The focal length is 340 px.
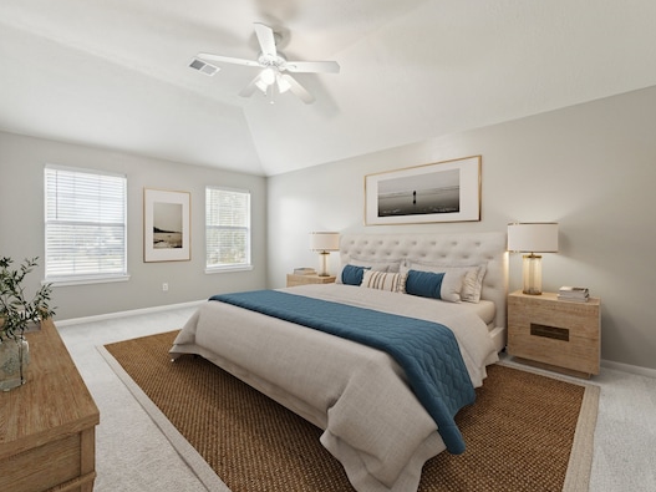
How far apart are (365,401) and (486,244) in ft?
8.45

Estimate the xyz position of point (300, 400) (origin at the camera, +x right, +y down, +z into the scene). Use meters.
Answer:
(-0.17, 0.98, 2.14)

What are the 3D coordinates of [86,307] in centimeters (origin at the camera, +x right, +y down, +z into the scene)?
(-329, 83, 458)

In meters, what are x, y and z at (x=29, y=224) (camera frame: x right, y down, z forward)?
(-3.71, -0.26, 4.16)

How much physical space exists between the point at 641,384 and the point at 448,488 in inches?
89.6

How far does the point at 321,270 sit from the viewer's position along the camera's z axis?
533 cm

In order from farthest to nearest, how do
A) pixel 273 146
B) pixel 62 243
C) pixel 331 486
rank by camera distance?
pixel 273 146, pixel 62 243, pixel 331 486

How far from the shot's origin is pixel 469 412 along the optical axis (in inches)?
90.0

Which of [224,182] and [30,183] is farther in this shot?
[224,182]

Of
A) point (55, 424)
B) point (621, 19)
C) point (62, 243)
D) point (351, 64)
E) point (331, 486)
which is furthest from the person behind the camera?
point (62, 243)

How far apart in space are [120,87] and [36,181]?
163 centimetres

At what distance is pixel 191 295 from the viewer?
18.5 feet

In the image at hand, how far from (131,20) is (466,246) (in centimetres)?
392

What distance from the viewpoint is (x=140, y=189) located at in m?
5.03

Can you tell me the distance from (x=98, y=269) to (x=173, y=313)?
3.92 feet

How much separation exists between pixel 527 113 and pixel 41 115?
17.9ft

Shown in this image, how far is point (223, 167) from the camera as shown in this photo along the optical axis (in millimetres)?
5907

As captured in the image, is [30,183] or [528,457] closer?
[528,457]

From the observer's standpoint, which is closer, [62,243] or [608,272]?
[608,272]

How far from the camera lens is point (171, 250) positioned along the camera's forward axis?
535 cm

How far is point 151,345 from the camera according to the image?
3.64 meters

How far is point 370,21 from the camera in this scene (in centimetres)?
295

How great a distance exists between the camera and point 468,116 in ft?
12.2
